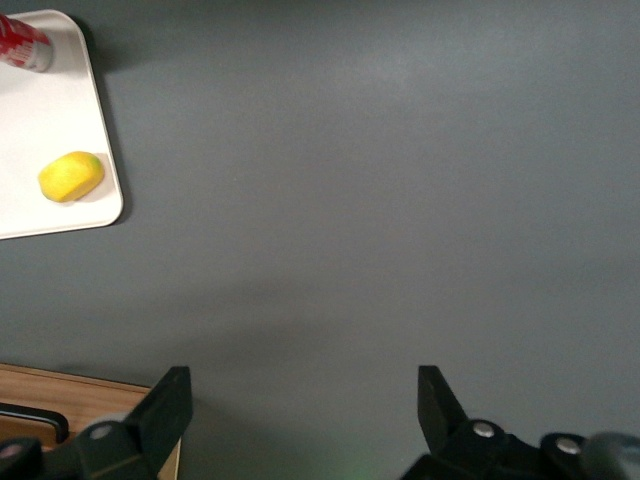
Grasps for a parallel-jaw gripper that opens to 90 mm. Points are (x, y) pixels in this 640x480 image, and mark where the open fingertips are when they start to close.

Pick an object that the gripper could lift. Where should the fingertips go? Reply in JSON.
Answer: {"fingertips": [[60, 154], [93, 197]]}

